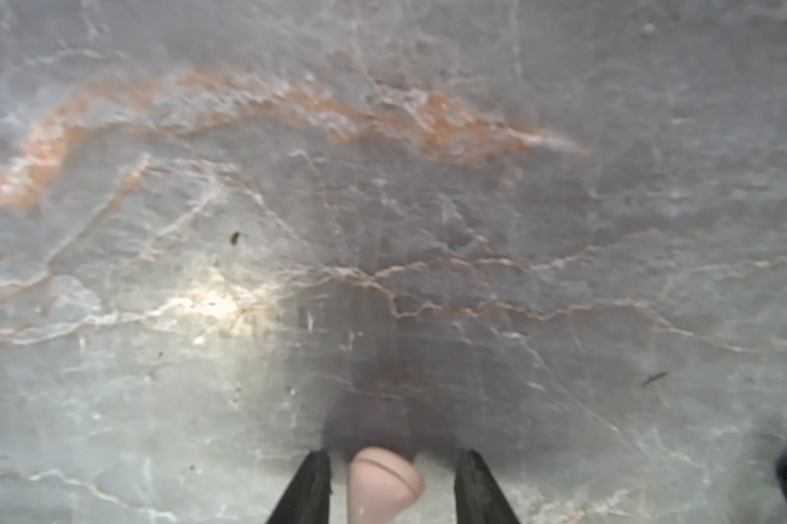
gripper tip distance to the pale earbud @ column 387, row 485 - 0.3 centimeters.
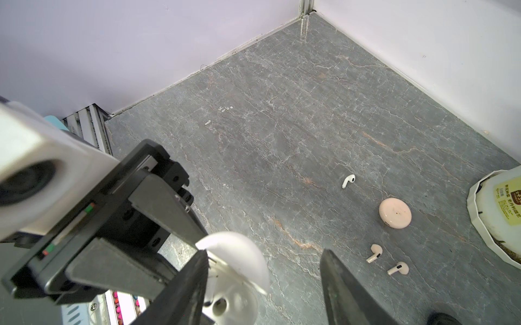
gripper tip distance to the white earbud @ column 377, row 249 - 30.3 centimeters.
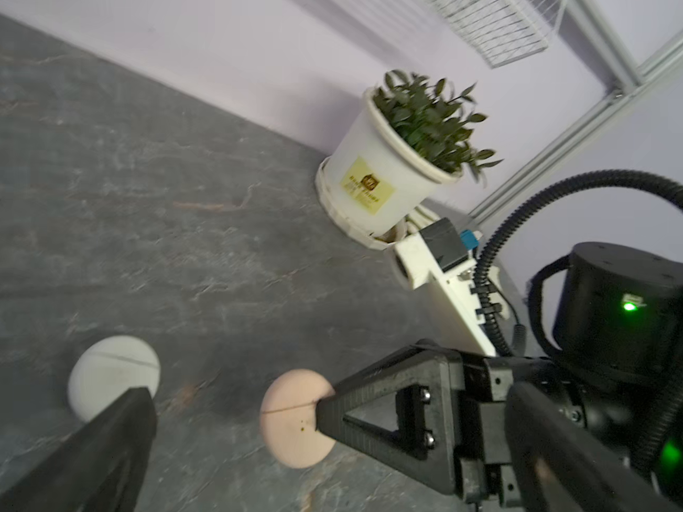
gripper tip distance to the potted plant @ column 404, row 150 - 34.6 centimeters.
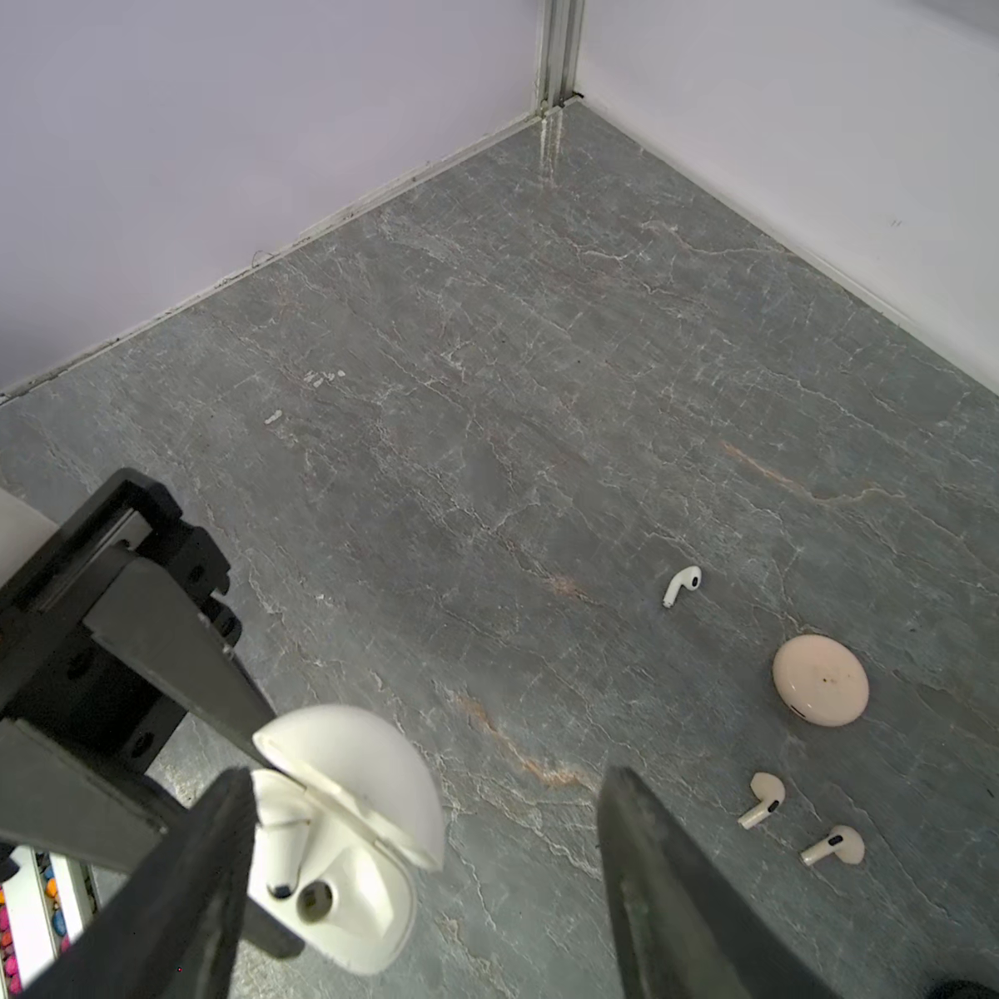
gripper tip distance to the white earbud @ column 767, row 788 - 32.2 centimeters.
